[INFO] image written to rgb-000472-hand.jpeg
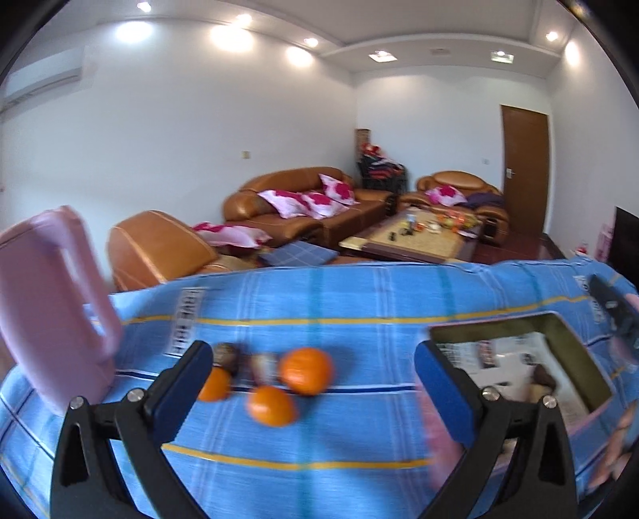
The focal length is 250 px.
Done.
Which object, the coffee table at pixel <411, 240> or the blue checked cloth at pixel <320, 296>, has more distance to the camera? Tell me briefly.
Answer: Looks like the coffee table.
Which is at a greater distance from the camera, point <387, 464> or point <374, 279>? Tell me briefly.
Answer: point <374, 279>
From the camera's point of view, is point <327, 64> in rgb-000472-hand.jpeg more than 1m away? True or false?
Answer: true
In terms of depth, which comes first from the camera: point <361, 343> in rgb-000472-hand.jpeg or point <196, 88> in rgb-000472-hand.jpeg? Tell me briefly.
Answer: Point <361, 343> in rgb-000472-hand.jpeg.
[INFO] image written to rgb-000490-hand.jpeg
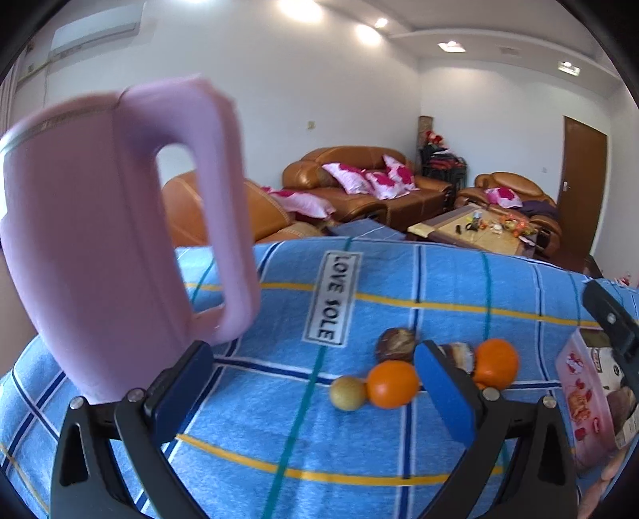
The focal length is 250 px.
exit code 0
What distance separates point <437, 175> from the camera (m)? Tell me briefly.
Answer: About 3.15m.
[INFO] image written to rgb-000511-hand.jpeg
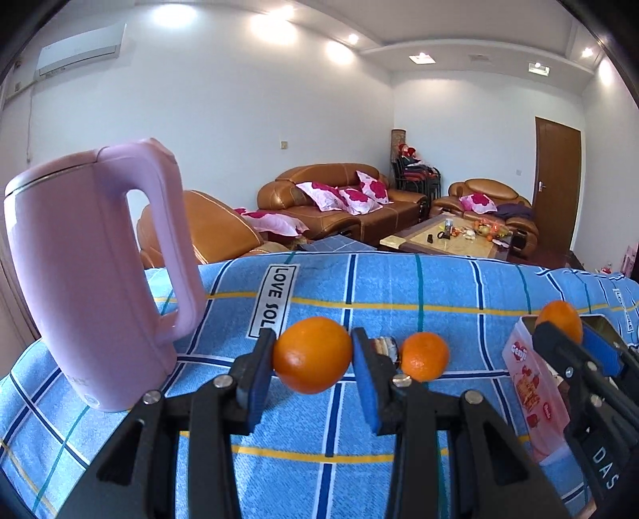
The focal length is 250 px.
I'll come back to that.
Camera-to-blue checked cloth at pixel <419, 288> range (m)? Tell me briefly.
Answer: Roughly 0.25m.
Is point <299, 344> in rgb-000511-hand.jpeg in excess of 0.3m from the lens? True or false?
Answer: false
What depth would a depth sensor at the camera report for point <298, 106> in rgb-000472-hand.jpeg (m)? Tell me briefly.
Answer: 2.73m.
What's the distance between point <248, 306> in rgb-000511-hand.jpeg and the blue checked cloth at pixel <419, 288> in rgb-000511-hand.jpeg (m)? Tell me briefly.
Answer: About 0.19m.
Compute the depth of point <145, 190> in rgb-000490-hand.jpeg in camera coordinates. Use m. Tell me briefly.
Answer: Somewhere near 0.10m.
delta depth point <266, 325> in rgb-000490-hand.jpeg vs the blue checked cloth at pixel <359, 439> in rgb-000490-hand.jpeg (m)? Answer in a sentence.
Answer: That's about 0.08m.
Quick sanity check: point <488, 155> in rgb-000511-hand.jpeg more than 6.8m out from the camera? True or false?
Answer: false
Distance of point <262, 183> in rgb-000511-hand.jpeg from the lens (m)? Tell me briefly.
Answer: 2.35m.
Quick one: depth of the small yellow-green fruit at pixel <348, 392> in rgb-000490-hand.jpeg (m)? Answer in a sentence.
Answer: It's roughly 0.15m from the lens.
